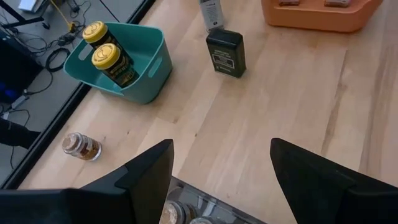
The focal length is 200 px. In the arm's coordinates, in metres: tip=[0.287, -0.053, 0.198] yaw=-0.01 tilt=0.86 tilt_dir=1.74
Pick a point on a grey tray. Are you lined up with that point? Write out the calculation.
Grey tray: at (193, 198)
Going straight down, the gripper lands at: (237, 195)
Offset right in the picture: about -0.065 m
Offset up in the picture: about -0.004 m
Picture right, in the arm's axes = (cos(yaw), sin(yaw)) = (cos(-0.01), sin(-0.01)) = (1.000, -0.010)
Picture up, in the arm's axes = (-sin(yaw), cos(yaw)) = (0.010, 1.000)
Move = offset right * picture right + offset up * picture up = -0.065 * (1.000, -0.010) + (-0.004) * (0.010, 1.000) = (-0.065, -0.003) m
New position = tip + move = (0.287, -0.053) + (-0.065, -0.003) = (0.222, -0.056) m
Length of the move = sqrt((-0.065)^2 + (-0.003)^2) = 0.065 m
Lined up (within 0.02 m)? 0.065 >= 0.02, so no
